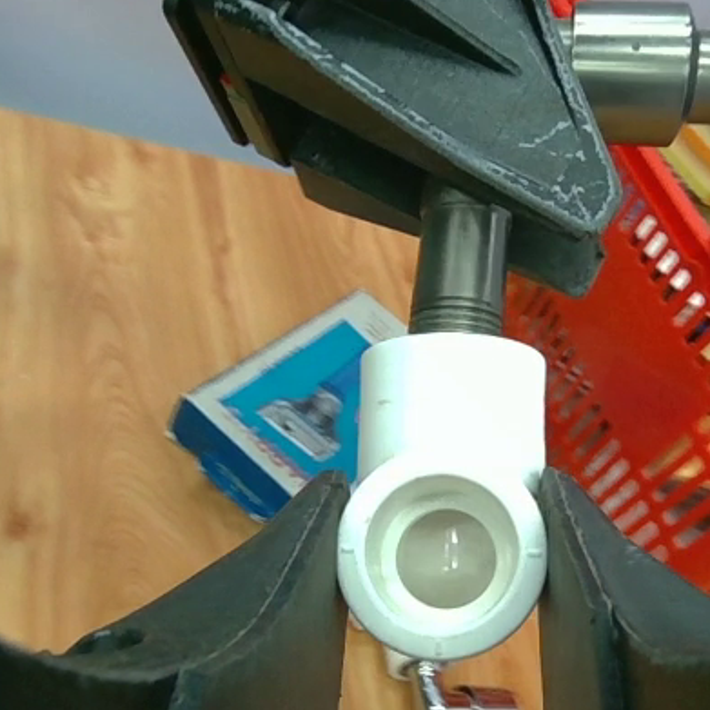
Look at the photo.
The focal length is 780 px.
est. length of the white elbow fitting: 2 inches
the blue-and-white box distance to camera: 18 inches
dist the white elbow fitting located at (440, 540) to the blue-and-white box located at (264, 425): 13 inches
